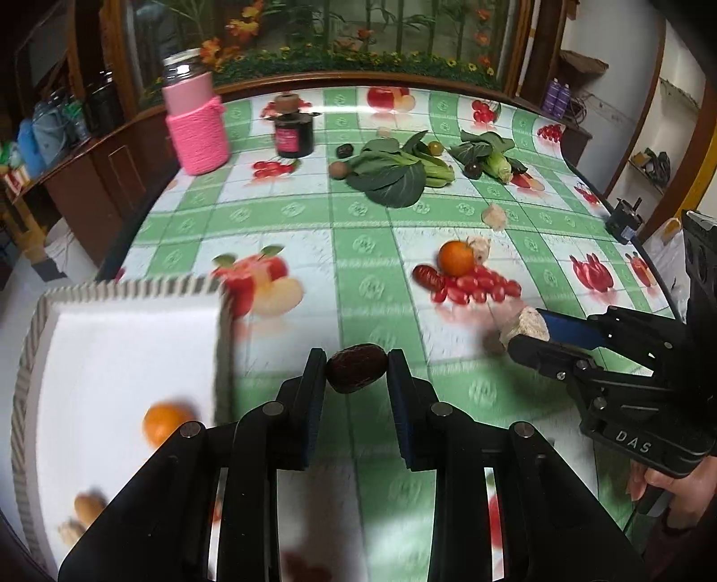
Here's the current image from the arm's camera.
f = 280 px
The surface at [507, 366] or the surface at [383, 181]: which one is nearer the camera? the surface at [507, 366]
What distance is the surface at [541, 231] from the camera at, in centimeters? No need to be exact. 29 cm
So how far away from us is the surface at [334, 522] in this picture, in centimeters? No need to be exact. 12 cm
